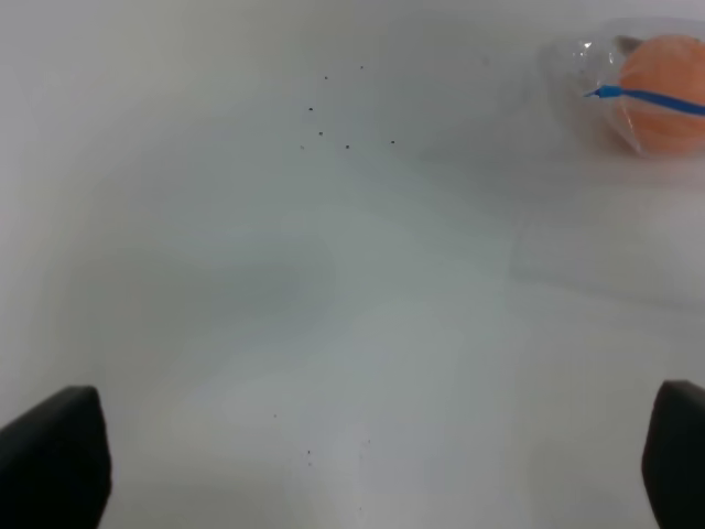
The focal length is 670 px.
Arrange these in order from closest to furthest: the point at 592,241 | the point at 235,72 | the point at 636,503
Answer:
the point at 636,503
the point at 592,241
the point at 235,72

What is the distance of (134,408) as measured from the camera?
1.240 ft

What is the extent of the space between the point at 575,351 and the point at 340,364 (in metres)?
0.136

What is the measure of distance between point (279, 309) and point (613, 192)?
23.5 cm

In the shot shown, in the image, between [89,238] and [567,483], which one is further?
[89,238]

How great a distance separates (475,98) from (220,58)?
7.91 inches

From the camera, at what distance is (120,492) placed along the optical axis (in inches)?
13.90

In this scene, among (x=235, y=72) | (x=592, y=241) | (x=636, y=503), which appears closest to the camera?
(x=636, y=503)

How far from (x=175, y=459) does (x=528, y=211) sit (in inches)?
10.45

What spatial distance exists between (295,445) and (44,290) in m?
0.190

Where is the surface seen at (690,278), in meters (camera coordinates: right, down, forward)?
(0.206, 0.011, 0.412)

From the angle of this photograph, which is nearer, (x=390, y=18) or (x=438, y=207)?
(x=438, y=207)

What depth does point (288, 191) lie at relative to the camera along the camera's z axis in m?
0.458

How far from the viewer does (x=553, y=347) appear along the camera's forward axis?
0.390 metres

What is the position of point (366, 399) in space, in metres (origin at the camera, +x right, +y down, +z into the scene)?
(0.008, 0.078, 0.376)

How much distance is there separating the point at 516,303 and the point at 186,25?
35.2cm

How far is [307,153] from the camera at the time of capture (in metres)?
0.476

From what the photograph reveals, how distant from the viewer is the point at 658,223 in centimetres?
43.5

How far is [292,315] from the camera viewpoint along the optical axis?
406 millimetres

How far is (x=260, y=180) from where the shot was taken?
464 millimetres

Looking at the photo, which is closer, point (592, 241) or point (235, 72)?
point (592, 241)

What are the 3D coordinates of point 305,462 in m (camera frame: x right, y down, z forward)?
(-0.025, 0.108, 0.359)

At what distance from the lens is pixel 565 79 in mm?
507
